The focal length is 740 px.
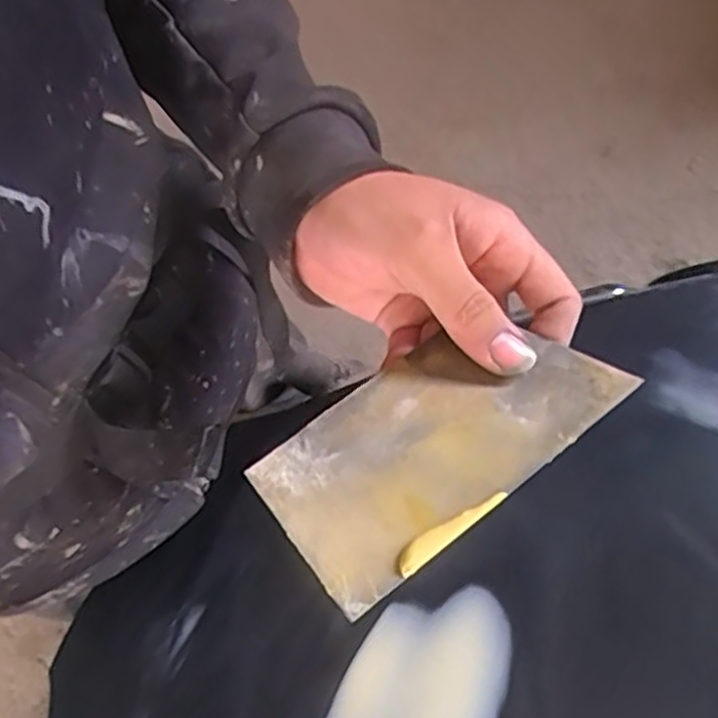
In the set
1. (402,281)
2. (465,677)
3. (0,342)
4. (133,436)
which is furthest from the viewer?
(465,677)

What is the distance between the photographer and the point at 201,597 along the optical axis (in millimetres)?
571

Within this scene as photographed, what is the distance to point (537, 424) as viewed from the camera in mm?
294

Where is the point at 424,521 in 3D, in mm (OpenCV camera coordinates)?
(24, 61, 277)

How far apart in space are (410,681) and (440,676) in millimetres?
21

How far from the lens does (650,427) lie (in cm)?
57.6

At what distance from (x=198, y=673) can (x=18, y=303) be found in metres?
0.392

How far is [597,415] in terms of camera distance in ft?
0.968

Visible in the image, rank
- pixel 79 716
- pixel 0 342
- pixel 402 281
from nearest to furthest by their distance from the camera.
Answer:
1. pixel 0 342
2. pixel 402 281
3. pixel 79 716

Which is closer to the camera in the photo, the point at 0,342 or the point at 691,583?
the point at 0,342

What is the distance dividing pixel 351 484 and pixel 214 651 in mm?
326

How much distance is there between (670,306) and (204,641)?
468 millimetres

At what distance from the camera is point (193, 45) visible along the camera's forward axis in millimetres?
353

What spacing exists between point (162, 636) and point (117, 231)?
374mm

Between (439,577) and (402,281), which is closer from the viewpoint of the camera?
(402,281)

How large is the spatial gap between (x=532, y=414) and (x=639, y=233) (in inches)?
64.17

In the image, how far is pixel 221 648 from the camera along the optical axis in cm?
54.9

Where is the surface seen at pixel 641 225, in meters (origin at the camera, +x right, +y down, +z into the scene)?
(0.680, -0.322, 1.780)

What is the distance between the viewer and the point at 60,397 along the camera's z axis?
339mm

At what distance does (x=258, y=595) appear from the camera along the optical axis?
560mm

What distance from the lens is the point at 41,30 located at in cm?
23.5

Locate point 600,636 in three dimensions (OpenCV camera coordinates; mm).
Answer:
(168, 193, 513)

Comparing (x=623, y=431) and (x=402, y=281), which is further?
(x=623, y=431)
